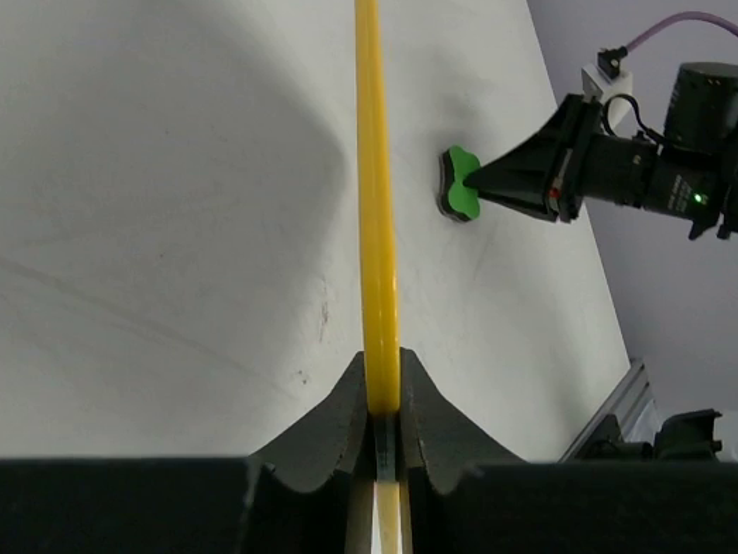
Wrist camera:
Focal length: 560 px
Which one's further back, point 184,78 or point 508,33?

point 508,33

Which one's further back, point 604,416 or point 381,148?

point 604,416

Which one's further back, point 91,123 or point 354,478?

point 91,123

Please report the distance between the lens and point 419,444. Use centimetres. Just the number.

8.3

